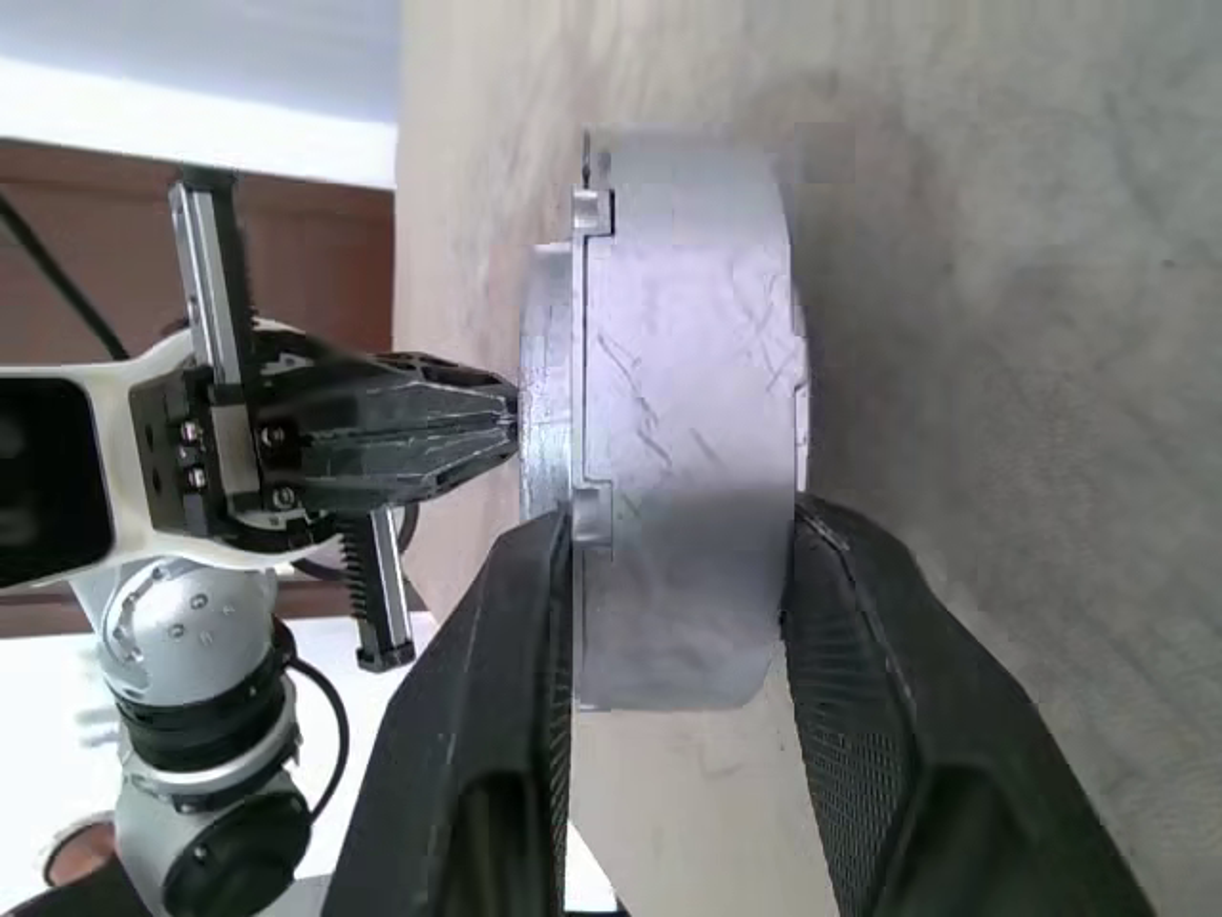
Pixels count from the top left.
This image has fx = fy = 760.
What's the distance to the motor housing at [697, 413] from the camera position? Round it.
Close to 3 in.

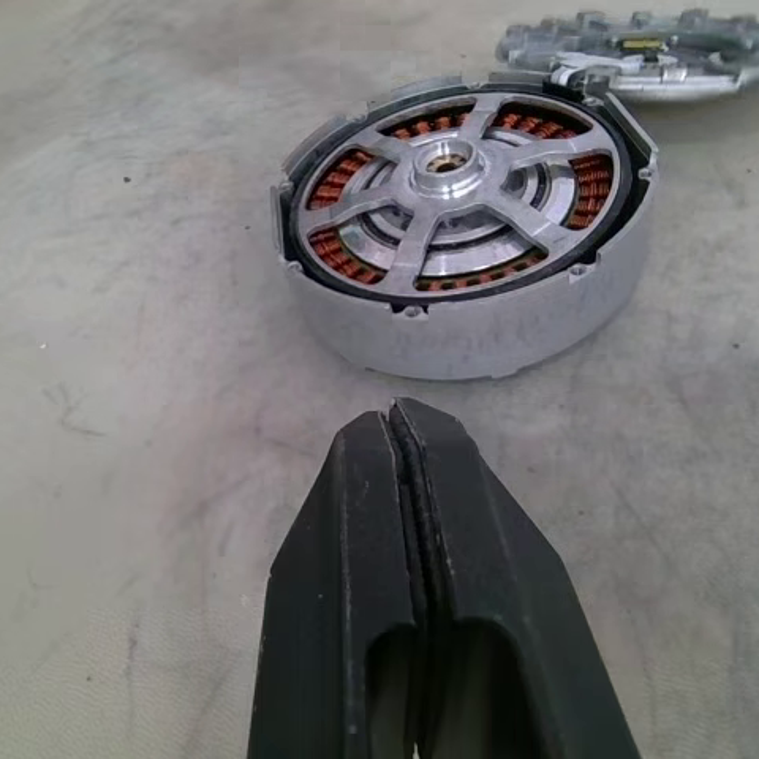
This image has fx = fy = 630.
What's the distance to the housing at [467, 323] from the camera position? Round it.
Close to 5 in.

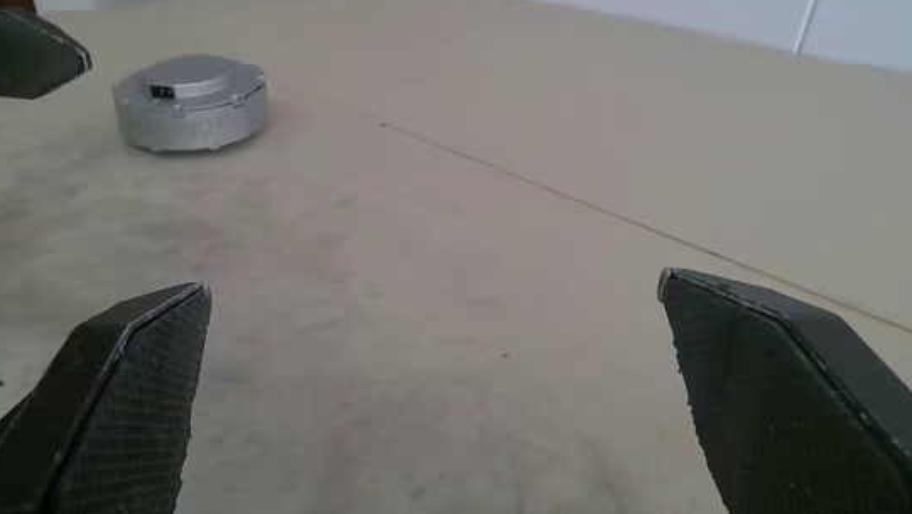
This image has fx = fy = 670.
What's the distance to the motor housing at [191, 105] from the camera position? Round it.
Close to 15 in.

